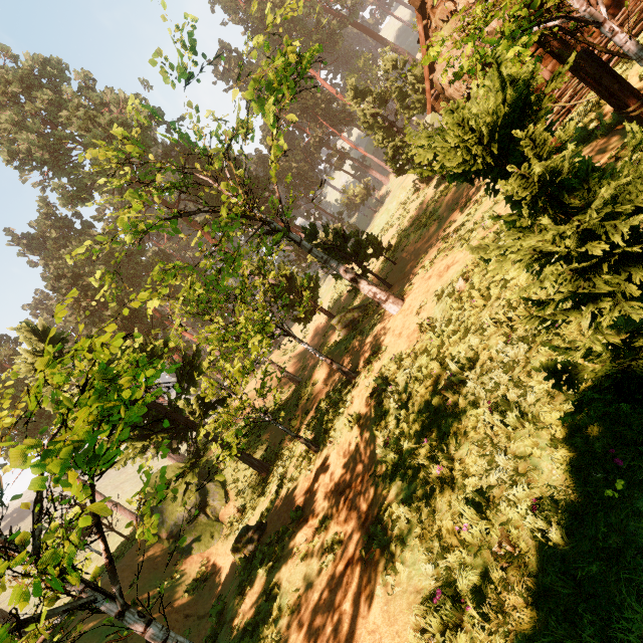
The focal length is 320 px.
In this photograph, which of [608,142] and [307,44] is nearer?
[608,142]

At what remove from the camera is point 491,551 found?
3.94m

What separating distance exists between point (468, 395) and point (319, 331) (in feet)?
92.5

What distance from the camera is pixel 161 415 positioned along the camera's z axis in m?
17.5

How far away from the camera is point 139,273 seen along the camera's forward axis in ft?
143

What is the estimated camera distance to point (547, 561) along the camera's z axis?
11.0 feet

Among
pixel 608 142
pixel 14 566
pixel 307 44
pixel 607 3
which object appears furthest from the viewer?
pixel 307 44

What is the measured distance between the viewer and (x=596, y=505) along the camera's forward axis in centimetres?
329

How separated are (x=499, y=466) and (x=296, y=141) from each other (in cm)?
6204

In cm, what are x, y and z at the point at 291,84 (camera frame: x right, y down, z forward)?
(-95, -758, 1030)

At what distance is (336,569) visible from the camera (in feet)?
23.4

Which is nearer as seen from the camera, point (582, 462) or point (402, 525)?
point (582, 462)

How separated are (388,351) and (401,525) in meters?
7.10

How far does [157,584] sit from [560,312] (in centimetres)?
2040

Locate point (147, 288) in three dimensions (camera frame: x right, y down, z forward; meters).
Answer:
(-23.13, -4.33, 42.66)

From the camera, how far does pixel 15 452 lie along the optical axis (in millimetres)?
2576

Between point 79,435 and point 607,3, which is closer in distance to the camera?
point 79,435

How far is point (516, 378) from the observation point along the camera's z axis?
18.4ft

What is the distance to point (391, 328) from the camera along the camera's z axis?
45.1 feet

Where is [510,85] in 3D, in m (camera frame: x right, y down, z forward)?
(0.97, -1.20, 1.64)

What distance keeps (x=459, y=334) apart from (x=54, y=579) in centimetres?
825

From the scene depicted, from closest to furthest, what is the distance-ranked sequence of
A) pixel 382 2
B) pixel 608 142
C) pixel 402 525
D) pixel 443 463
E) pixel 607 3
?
pixel 443 463
pixel 402 525
pixel 608 142
pixel 607 3
pixel 382 2

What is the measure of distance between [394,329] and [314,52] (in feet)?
32.6
